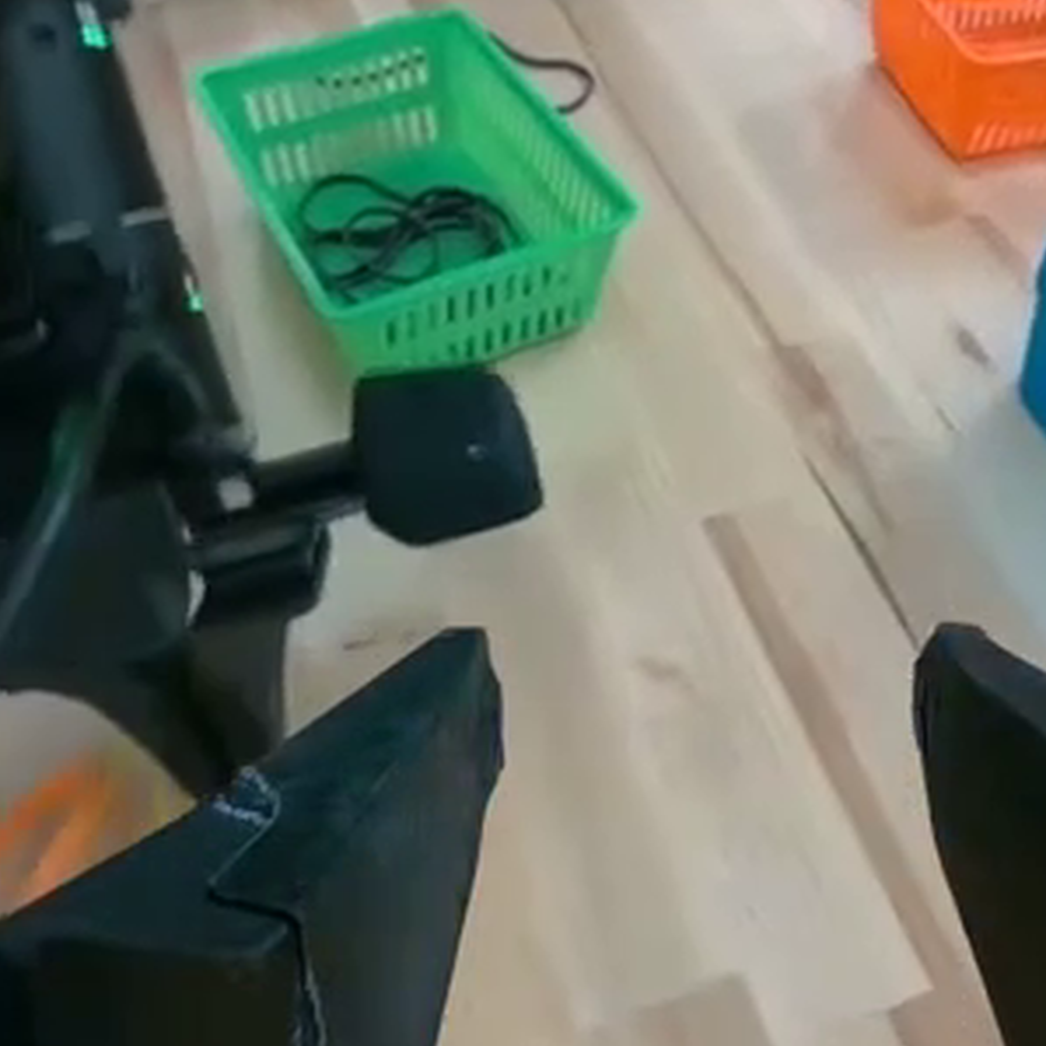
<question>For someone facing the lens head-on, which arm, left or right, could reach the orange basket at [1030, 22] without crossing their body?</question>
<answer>left</answer>
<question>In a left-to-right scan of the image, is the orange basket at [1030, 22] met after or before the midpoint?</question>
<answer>after</answer>
